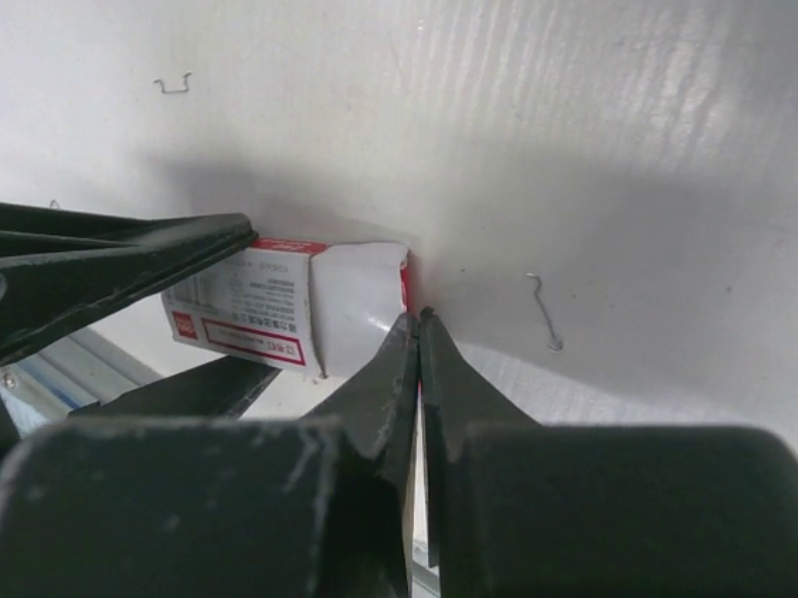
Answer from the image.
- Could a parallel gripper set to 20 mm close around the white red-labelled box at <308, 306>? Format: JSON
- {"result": false}
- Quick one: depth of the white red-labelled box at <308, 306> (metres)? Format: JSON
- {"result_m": 0.160}
